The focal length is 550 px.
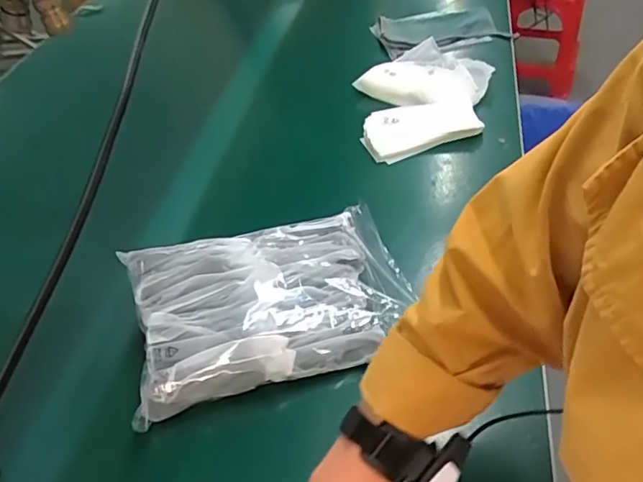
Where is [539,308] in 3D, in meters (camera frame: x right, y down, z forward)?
(0.130, 0.040, 0.330)

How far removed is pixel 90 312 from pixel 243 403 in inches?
10.32

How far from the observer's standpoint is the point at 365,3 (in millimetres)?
1227

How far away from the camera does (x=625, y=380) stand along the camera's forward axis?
236 mm

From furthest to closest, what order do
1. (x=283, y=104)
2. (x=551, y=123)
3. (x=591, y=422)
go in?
(x=551, y=123) > (x=283, y=104) > (x=591, y=422)

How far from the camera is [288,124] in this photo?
113.7cm

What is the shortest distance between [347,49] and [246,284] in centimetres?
71.4

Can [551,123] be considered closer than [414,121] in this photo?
No

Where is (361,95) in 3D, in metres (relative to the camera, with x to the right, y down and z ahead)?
(0.071, -0.259, 0.986)

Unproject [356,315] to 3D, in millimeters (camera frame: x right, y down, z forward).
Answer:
(38, 81, 602)

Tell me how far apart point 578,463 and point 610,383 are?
0.05 m

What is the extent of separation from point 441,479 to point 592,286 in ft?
0.76

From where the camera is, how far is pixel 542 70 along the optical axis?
2.06 meters

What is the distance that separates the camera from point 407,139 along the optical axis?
859 mm

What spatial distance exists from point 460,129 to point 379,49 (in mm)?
402

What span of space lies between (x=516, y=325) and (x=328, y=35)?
0.90m

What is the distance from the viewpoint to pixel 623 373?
237mm

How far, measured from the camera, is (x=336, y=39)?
114.8cm

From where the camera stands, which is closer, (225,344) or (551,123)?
(225,344)

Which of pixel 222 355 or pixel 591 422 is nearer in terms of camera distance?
pixel 591 422

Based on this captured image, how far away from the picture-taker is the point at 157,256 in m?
0.66

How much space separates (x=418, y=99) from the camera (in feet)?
3.04

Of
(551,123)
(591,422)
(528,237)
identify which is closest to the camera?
(591,422)
